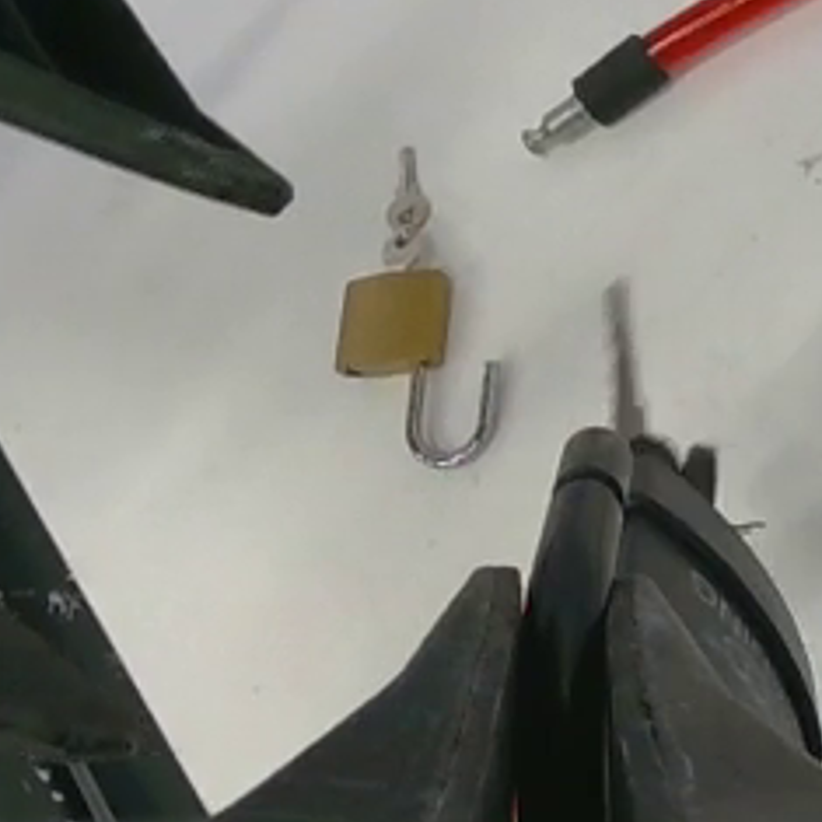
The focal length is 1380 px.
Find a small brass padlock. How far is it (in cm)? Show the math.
Pixel: (393, 313)
Endpoints: (393, 271), (393, 376)
Span in pixels = 376 - 271 = 105 px
True span: about 3.5 cm
Depth = focal length * true span / span in pixels = 1380 * 3.5 / 105 = 46.0 cm
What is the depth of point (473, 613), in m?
0.128
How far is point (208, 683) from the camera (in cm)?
43.8
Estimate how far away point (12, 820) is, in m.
0.459
